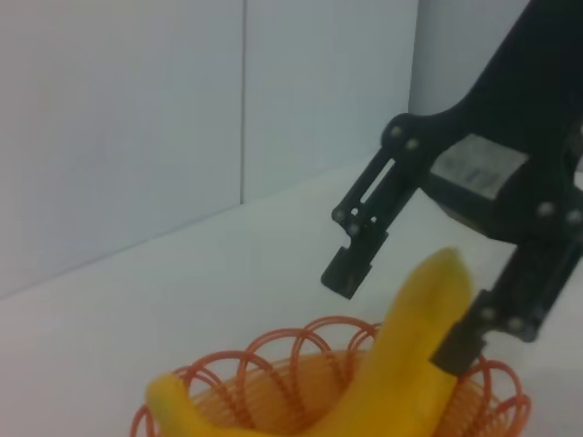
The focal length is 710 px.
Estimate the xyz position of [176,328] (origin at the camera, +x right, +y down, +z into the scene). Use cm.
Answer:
(-7.3, 7.0, 44.9)

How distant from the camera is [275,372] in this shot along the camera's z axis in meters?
0.35

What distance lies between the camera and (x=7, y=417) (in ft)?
1.16

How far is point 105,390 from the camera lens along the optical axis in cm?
37.9

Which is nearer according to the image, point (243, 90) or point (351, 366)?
point (351, 366)

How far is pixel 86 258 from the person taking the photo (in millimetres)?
532

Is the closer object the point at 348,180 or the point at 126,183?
the point at 126,183

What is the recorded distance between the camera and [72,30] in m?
0.47

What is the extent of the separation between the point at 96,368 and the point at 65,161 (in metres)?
0.16

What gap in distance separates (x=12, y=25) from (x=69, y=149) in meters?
0.09

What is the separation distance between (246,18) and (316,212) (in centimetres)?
18.9

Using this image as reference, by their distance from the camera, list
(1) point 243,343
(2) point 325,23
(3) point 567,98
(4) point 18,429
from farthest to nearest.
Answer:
1. (2) point 325,23
2. (1) point 243,343
3. (4) point 18,429
4. (3) point 567,98

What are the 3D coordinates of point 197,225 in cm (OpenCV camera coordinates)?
(-8.3, 0.6, 62.7)

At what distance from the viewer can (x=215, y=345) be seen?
431mm

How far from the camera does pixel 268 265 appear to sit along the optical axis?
1.804 ft

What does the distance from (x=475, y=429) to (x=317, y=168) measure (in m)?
0.51

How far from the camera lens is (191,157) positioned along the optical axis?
0.61 meters

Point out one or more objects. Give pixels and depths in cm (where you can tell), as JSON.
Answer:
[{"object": "banana", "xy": [356, 418]}, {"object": "basket", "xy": [496, 431], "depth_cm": 30.1}, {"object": "pale wall", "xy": [65, 115], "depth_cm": 48.3}]
